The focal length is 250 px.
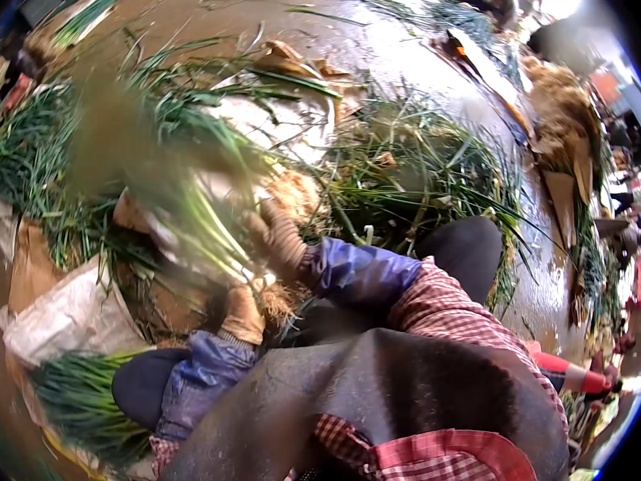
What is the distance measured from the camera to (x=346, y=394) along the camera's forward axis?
0.169m

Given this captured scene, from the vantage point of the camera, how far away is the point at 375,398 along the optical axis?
174mm

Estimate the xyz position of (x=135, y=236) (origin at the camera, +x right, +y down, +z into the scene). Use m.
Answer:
(-0.584, -0.014, 0.620)

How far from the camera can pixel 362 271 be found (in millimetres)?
371

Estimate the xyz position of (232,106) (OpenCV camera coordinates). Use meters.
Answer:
(-0.295, -0.466, 0.718)

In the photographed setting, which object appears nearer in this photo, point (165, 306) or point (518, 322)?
point (165, 306)

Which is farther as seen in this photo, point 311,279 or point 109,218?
point 109,218

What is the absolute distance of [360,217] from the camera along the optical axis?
2.381 ft

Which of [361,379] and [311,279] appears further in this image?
[311,279]

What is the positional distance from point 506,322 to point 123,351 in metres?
1.541

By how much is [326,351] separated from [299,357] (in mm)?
36

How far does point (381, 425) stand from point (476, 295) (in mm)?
385

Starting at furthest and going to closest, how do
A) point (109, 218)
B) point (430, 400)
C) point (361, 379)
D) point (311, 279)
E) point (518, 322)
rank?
point (518, 322) → point (109, 218) → point (311, 279) → point (361, 379) → point (430, 400)

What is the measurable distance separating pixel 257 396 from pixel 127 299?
66.0 centimetres

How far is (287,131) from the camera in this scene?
75.4 cm

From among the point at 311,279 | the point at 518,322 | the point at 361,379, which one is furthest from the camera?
the point at 518,322

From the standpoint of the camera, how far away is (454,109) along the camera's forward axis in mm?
956

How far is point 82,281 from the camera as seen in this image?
1.622 feet

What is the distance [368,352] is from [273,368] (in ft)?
0.356

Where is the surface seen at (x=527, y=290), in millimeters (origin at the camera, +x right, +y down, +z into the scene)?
(1083, 250, 913)

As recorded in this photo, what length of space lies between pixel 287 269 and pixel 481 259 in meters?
0.372

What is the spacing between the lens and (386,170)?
0.721 m

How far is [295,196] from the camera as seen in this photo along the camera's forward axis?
642mm
